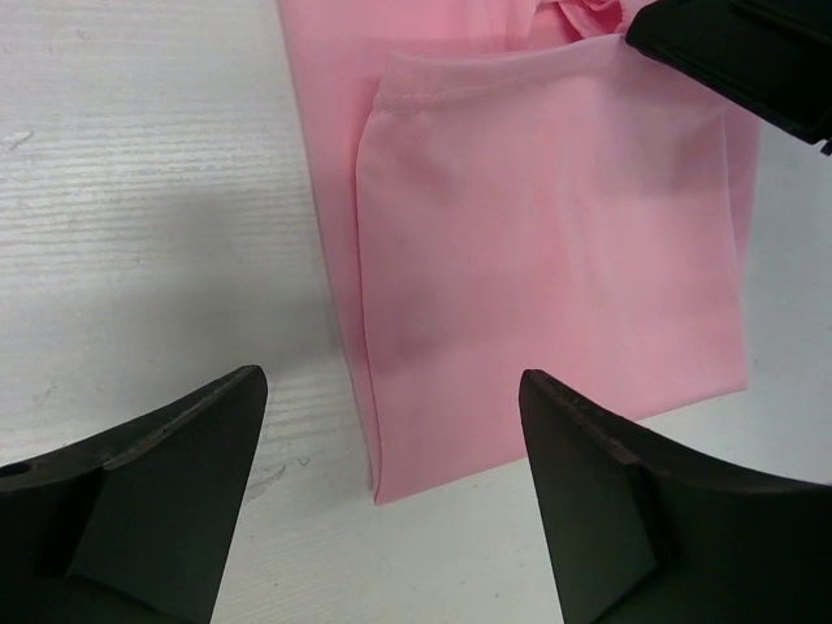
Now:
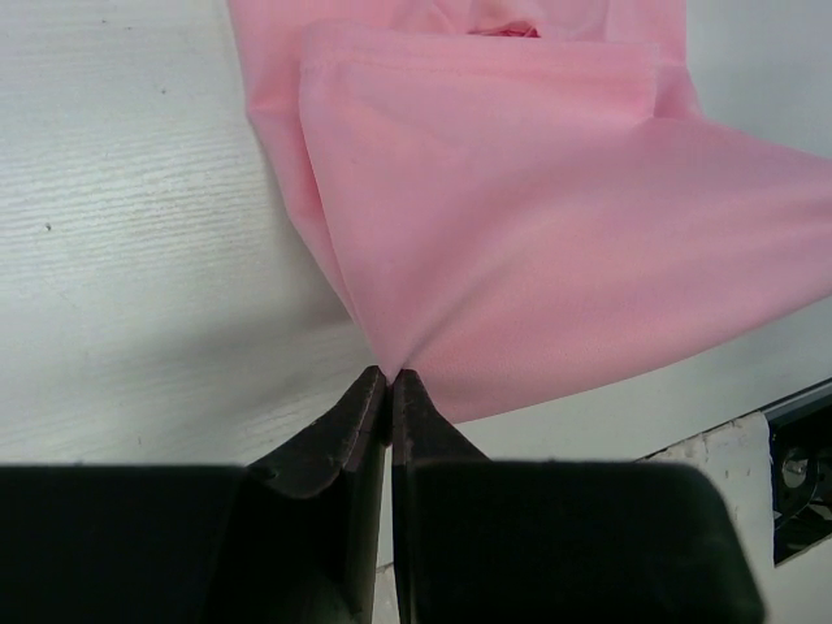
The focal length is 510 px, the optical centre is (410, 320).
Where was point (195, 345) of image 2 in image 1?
out of view
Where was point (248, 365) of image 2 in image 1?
out of view
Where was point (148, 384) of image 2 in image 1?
out of view
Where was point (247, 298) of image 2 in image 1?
out of view
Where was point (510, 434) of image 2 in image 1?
out of view
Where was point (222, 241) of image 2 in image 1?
out of view
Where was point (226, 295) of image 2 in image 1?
out of view
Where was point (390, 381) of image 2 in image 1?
on the gripper
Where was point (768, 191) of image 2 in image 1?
out of view
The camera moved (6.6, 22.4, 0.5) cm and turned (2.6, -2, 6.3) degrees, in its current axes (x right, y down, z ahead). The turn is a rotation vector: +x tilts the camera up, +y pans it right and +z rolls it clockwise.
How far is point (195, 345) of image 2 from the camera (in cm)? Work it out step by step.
Same point in image 1: out of view, so can't triangulate
Estimated depth ≈ 22.0 cm
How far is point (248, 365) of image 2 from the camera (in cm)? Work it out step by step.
Same point in image 1: out of view, so can't triangulate
Estimated depth ≈ 22.8 cm
